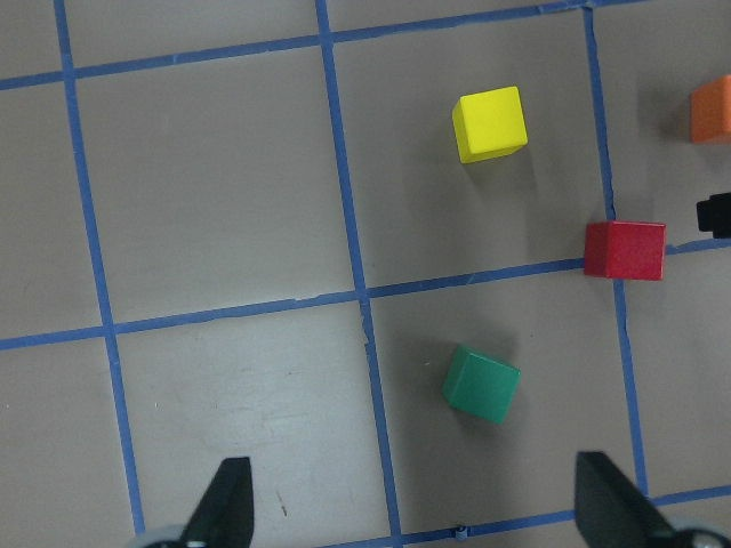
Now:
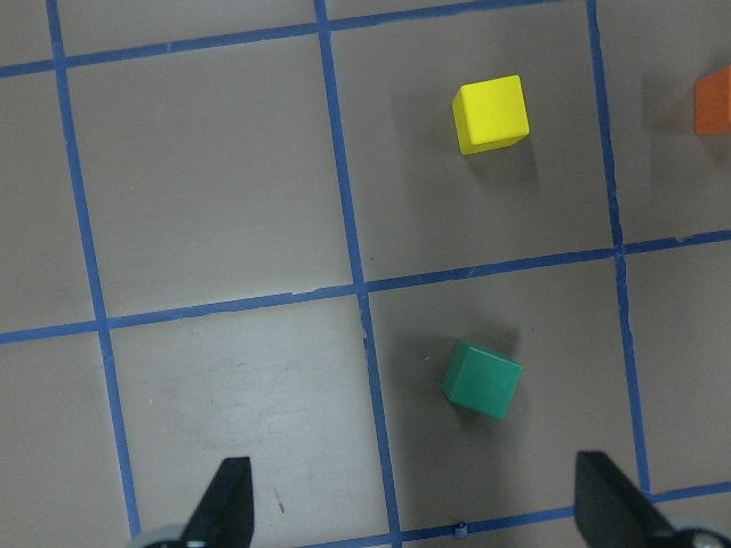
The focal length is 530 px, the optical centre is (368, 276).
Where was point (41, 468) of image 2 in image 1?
[48, 471]
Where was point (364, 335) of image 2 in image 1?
[366, 340]
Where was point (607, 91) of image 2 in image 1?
[604, 101]
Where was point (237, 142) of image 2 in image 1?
[241, 151]
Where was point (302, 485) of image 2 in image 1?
[304, 489]
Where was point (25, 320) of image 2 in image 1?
[34, 325]
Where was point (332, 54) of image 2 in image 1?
[335, 65]
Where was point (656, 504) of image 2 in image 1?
[655, 506]
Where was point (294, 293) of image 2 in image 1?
[297, 300]
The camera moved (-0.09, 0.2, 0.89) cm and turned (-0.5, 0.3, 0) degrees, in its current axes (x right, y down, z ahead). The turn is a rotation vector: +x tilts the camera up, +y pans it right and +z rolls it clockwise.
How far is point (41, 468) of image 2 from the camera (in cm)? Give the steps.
Match in image 1: (48, 471)
Lens distortion: small
Corrected for the turn = (48, 471) rotated by (0.5, -0.3, 0) degrees = (45, 466)
Shift in x = 45 - 41 = 4 px, too small to triangulate
Depth: about 49.1 cm
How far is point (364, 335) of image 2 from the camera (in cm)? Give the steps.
Match in image 1: (366, 340)
Lens distortion: small
Corrected for the turn = (366, 340) rotated by (0.5, -0.3, 0) degrees = (363, 335)
Shift in x = 363 - 364 = -1 px, too small to triangulate
Depth: about 49.1 cm
